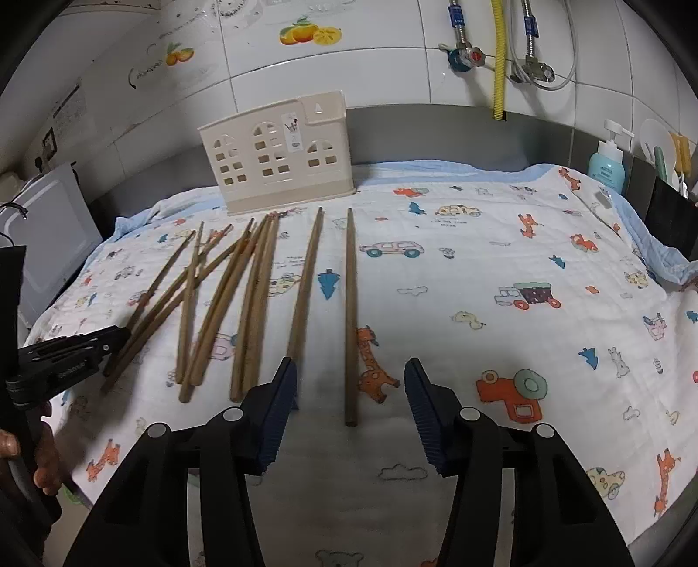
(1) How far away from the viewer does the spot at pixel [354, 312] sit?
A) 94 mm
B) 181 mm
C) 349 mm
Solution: B
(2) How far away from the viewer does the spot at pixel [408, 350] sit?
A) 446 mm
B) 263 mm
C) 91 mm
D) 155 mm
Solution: D
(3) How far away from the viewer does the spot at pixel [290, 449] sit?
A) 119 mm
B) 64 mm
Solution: A
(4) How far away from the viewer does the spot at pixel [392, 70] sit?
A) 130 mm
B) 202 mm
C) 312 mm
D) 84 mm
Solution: C
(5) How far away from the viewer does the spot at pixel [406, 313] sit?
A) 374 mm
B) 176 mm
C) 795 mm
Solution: B
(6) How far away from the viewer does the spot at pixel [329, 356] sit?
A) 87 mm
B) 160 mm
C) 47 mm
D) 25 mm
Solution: B
